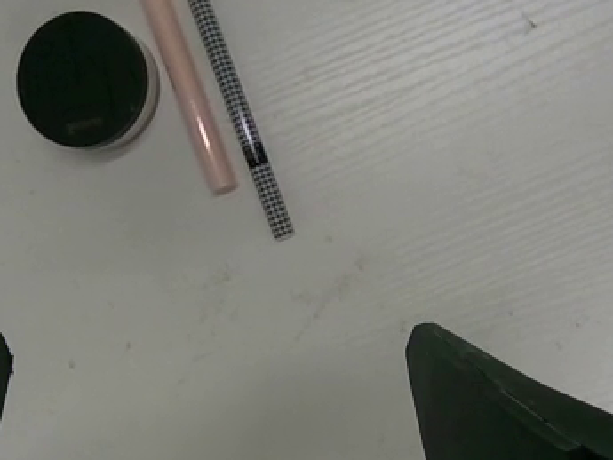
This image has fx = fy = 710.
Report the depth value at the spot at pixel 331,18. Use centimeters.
32.5 cm
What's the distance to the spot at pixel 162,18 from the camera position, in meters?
0.327 m
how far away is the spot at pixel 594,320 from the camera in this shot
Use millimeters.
320 mm
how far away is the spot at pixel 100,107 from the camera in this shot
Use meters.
0.309 m
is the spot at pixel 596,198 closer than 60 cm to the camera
yep
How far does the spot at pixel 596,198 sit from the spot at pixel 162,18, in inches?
8.3 in
